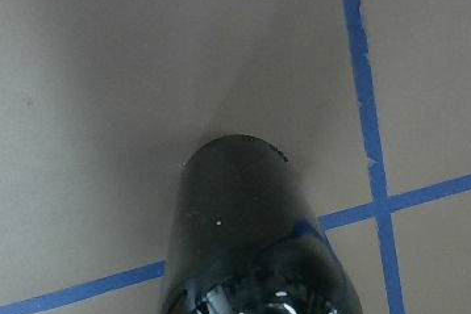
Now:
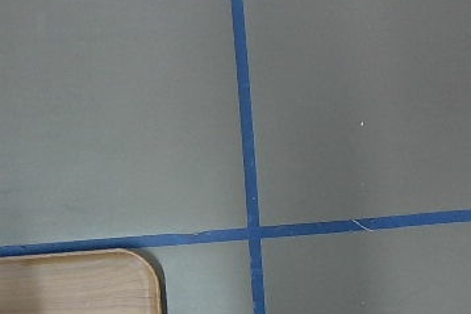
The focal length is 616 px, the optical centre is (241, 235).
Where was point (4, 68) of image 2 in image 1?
out of view
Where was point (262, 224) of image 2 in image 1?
out of view
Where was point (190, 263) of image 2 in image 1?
out of view
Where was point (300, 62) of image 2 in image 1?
out of view
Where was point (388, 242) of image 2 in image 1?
out of view
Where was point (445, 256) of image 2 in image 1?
out of view
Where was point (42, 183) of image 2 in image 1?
out of view
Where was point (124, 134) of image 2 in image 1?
out of view
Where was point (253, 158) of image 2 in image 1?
out of view
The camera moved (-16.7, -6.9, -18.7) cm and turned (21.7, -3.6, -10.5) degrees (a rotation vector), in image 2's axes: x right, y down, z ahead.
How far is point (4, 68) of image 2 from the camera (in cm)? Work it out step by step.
In image 1: out of view, so can't triangulate
Depth by eye ≈ 49.5 cm
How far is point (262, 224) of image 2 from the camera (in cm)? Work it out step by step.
In image 1: out of view, so can't triangulate
Depth by eye ≈ 51.0 cm
